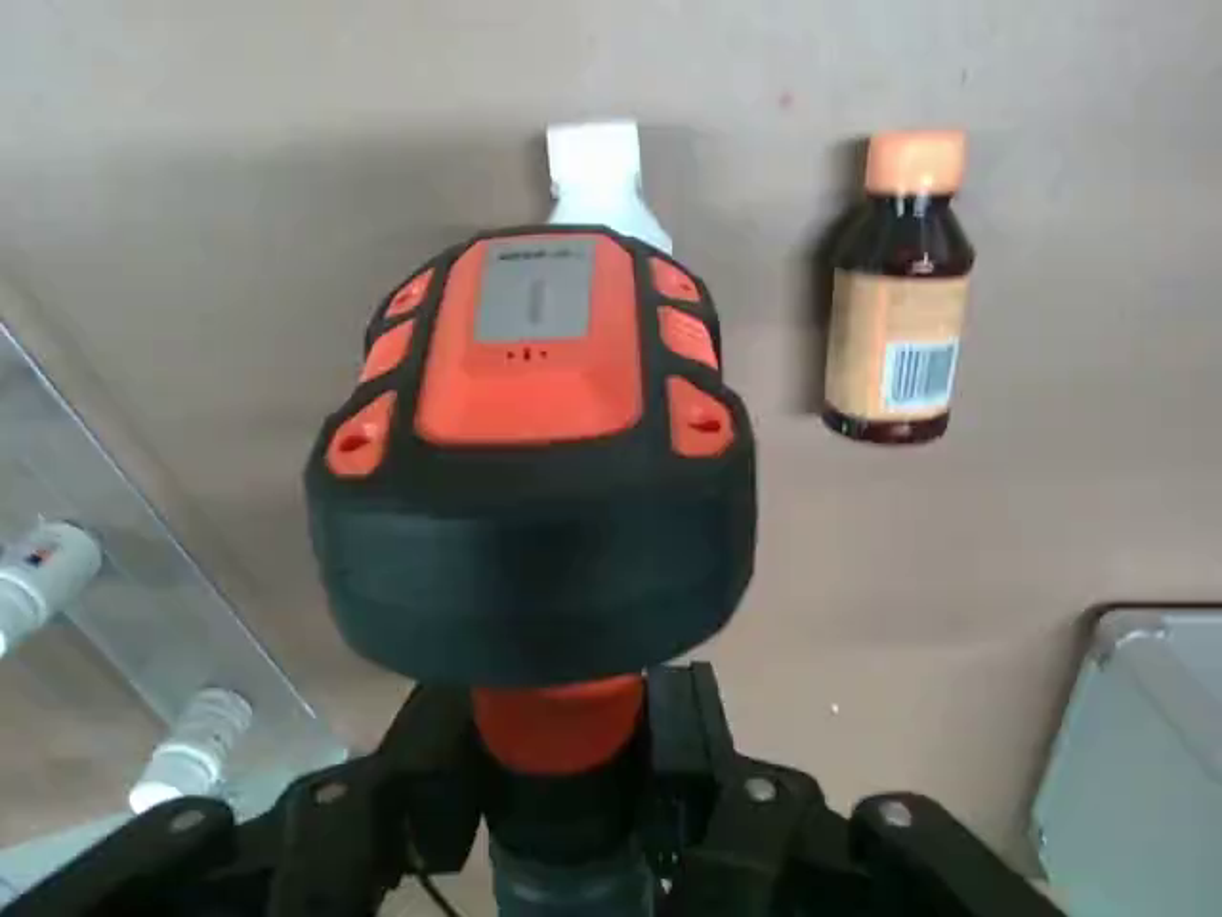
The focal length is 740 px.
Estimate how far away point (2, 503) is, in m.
0.32
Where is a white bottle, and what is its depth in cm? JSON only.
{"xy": [592, 157], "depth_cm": 22.2}
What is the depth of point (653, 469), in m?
0.08
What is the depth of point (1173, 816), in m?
0.28
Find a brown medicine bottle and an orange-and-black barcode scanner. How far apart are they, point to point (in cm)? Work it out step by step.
Brown medicine bottle: pixel (902, 253), depth ~ 23.0 cm
Orange-and-black barcode scanner: pixel (531, 472), depth ~ 7.8 cm
Gap in the image plane ~ 11.9 cm
Depth gap = 23.0 - 7.8 = 15.2 cm
Straight-line distance = sqrt(gap in the image plane**2 + depth gap**2) = sqrt(11.9**2 + 15.2**2) = 19.3 cm
